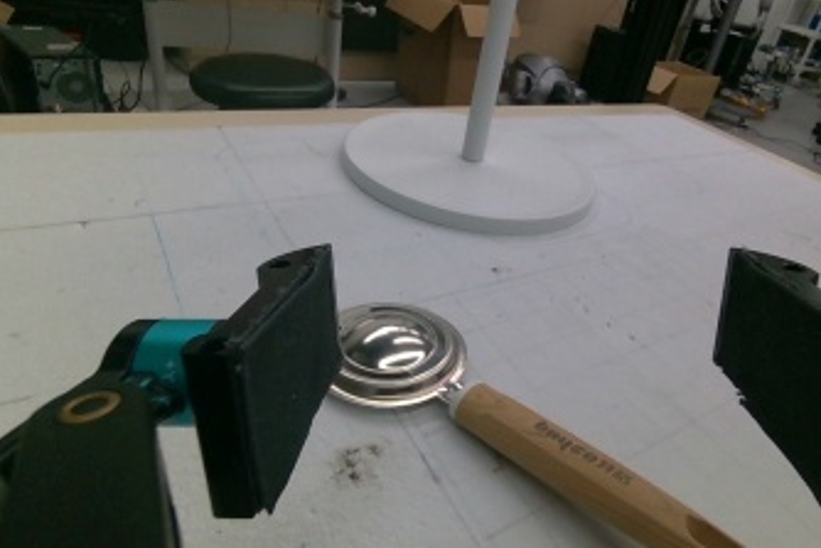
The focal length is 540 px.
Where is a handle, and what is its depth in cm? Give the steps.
Pixel: (571, 453)
Edge pixels: (573, 502), (604, 455)
Size in the image = sqrt((604 - 573)^2 + (502 - 455)^2) = 56 px
True size ≈ 2.0 cm
Depth = focal length * true size / size in the image = 540 * 2.0 / 56 = 19.3 cm
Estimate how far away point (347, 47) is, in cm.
258.7
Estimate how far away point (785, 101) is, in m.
4.169
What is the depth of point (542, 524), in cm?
19.5
